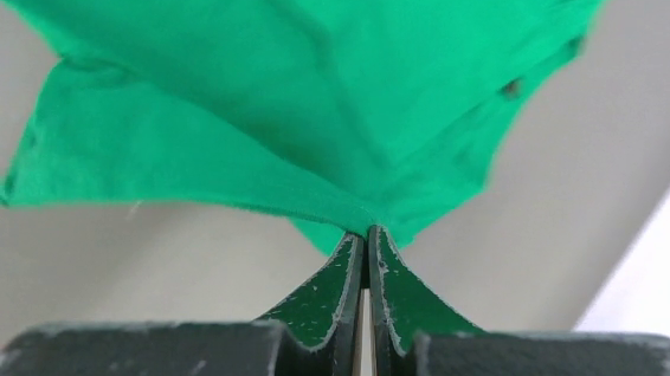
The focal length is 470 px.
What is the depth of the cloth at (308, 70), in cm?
32.0
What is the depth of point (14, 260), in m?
0.251
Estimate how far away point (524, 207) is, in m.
0.383
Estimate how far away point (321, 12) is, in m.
0.293
